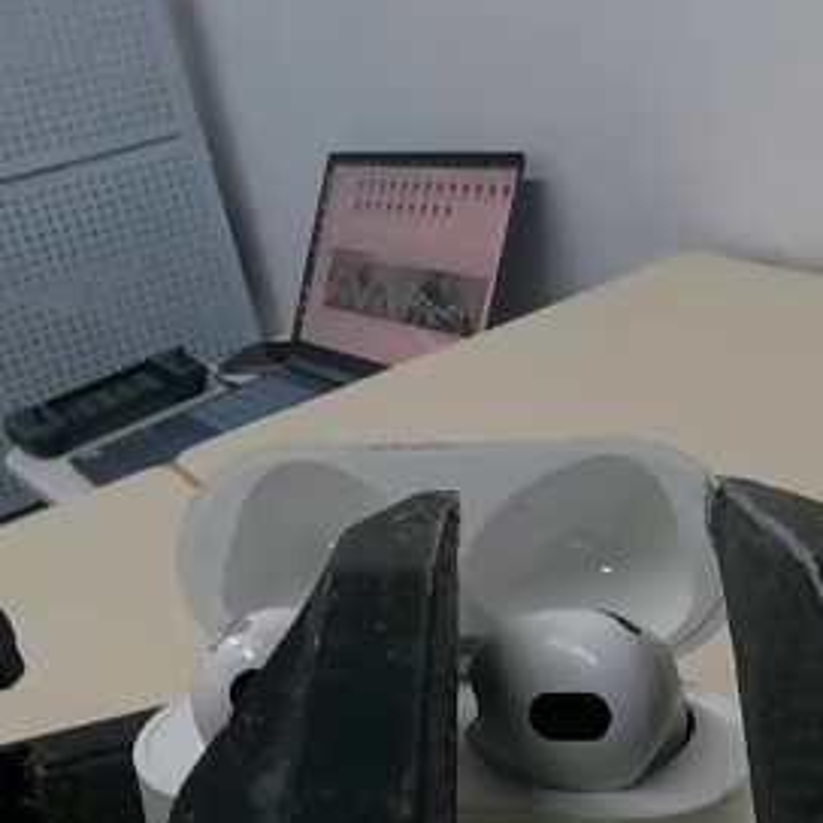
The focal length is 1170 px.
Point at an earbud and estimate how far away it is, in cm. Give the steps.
Location: (576, 706)
Opposite edges: (476, 700), (685, 700)
Size in pixels = 685 − 476 = 209 px
True size ≈ 1.9 cm
Distance = focal length × true size ÷ size in pixels = 1170 × 1.9 ÷ 209 = 10.6 cm
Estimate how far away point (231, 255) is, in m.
1.452
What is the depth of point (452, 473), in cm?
11.1
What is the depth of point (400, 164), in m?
1.067
